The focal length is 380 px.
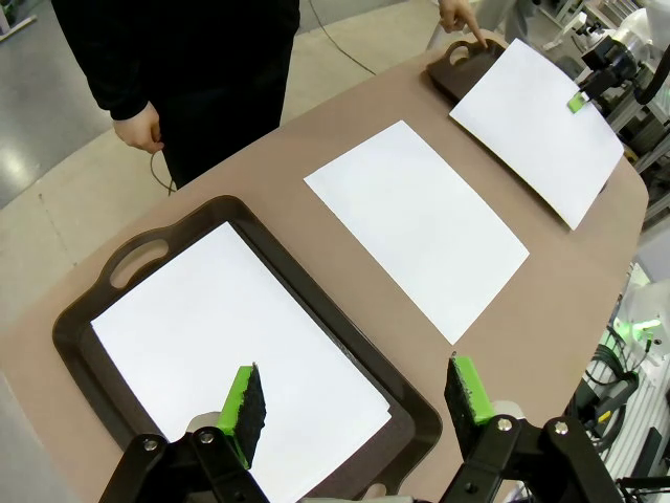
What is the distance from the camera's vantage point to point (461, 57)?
0.680m

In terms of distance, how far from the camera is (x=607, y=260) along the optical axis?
0.591 m

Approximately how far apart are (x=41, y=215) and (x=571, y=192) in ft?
5.878

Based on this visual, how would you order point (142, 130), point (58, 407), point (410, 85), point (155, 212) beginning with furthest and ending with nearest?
point (410, 85)
point (142, 130)
point (155, 212)
point (58, 407)

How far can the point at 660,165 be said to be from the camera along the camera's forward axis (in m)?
1.749

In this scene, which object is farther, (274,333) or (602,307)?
(602,307)

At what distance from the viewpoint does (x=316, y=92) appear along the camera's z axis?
170.4cm

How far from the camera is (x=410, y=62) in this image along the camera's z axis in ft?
2.131

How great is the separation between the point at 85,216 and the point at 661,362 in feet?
6.494

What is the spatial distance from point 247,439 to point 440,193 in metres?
0.498

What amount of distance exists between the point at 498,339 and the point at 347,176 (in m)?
0.310

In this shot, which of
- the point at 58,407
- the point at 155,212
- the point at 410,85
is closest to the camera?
the point at 58,407

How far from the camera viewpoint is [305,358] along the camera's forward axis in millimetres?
418

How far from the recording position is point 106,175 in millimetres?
1346

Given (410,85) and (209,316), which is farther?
(410,85)

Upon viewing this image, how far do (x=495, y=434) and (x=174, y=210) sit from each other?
0.452 m

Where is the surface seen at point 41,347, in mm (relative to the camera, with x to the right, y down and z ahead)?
(-362, 94, 347)

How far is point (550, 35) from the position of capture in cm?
263.4

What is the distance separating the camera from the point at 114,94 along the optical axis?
16.61 inches

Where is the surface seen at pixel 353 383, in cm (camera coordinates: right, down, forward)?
(1.4, 13.0, 42.0)

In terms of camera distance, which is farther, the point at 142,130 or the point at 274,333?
the point at 142,130

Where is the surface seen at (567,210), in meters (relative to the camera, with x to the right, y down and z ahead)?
(0.392, -0.103, 0.567)

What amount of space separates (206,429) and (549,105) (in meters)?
0.677
